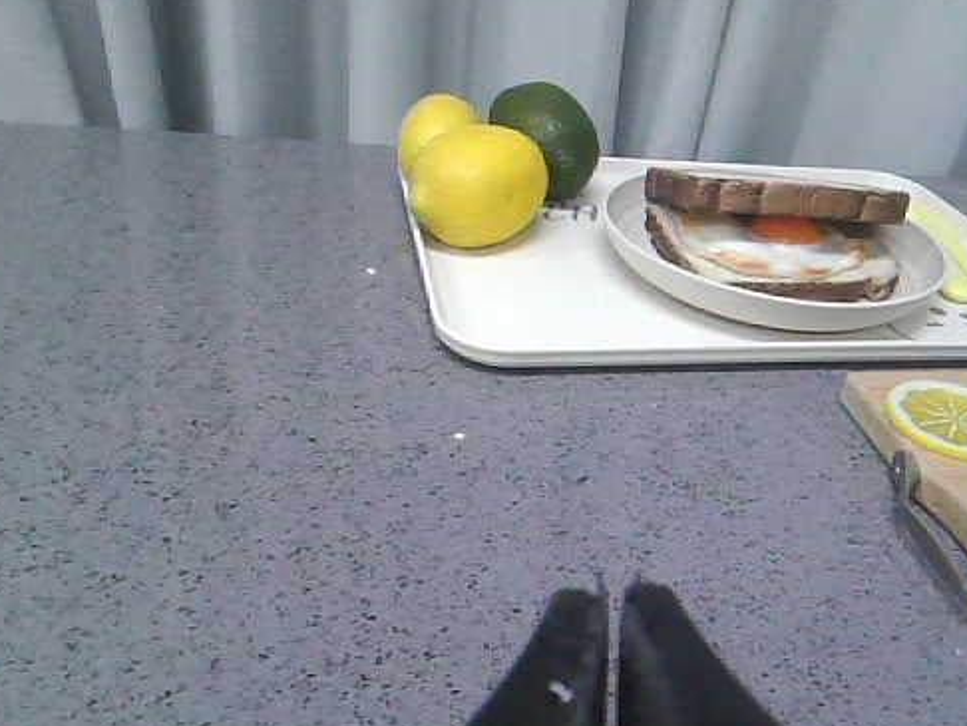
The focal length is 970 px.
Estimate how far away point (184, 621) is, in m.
0.29
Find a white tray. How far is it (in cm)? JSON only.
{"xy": [544, 299], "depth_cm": 50.8}
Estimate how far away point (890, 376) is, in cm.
45.9
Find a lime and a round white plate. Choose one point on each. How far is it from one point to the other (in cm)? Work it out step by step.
Lime: at (540, 108), depth: about 59.1 cm
Round white plate: at (916, 249), depth: about 58.6 cm
Difference across the image: about 24.1 cm
Depth difference = 59.1 - 58.6 = 0.5 cm
Distance = sqrt(difference across the image^2 + depth difference^2) = sqrt(24.1^2 + 0.5^2) = 24.1 cm
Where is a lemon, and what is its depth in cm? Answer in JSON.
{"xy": [960, 422], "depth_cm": 42.7}
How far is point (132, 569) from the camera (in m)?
0.31
